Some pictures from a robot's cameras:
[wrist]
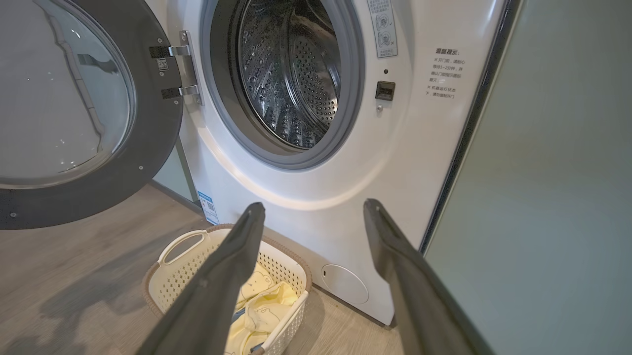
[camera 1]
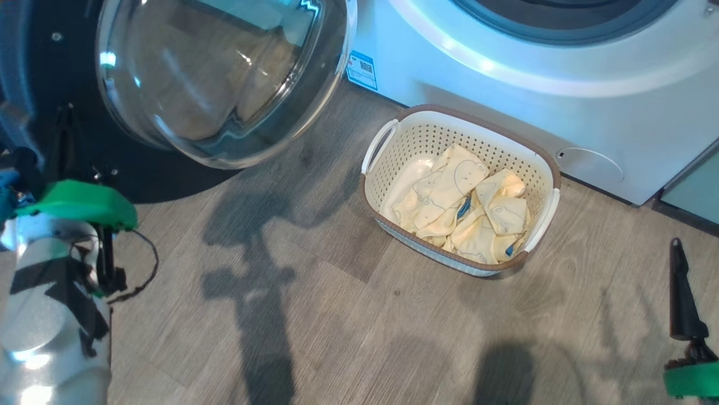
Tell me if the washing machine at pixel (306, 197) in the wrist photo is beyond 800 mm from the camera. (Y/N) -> N
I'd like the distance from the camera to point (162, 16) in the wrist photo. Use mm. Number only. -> 434
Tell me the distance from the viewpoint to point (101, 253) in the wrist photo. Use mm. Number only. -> 680
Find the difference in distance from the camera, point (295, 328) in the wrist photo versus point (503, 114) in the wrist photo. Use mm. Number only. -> 232
